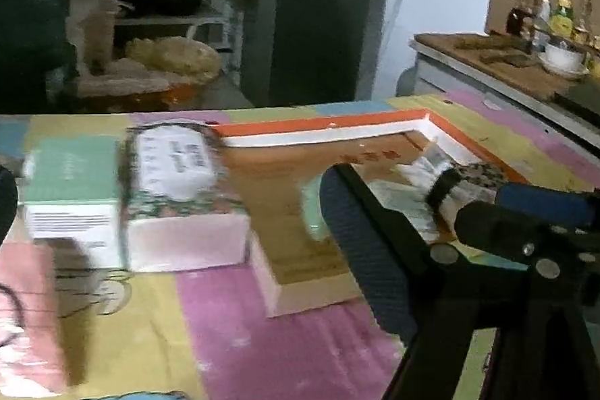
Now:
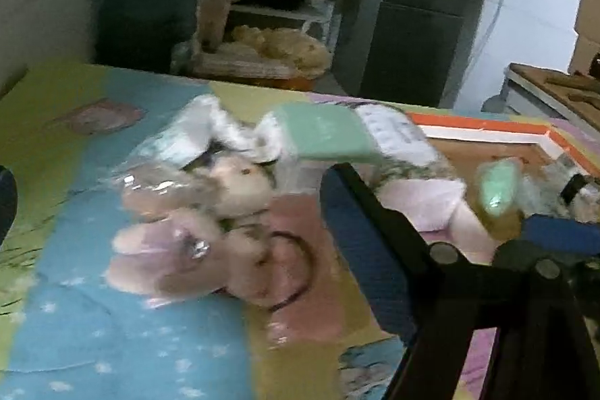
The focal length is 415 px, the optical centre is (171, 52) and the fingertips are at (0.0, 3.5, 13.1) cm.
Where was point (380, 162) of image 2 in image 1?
[129, 200]
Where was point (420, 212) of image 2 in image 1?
[197, 250]
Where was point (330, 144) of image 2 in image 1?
[69, 185]
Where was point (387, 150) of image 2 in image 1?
[148, 183]
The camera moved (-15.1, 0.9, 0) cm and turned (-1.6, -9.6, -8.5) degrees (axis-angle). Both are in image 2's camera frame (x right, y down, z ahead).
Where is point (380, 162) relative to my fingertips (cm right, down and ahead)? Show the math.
Same point in image 1: (129, 200)
Lens distortion: too large to triangulate
Depth ≈ 26.1 cm
Right of the camera ≈ 14.9 cm
Down from the camera ≈ 7.9 cm
From the fingertips = (right, down, depth) − fingertips = (14.9, 7.9, 26.1) − (0.0, 3.5, 13.1) = (14.9, 4.4, 13.0) cm
Would closing now pinch that exact spot? no
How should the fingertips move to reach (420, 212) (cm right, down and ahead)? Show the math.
Same point in image 1: (197, 250)
Lens distortion: too large to triangulate
Depth ≈ 26.2 cm
Right of the camera ≈ 19.4 cm
Down from the camera ≈ 12.5 cm
From the fingertips = (right, down, depth) − fingertips = (19.4, 12.5, 26.2) − (0.0, 3.5, 13.1) = (19.4, 9.0, 13.1) cm
Would closing now pinch that exact spot? no
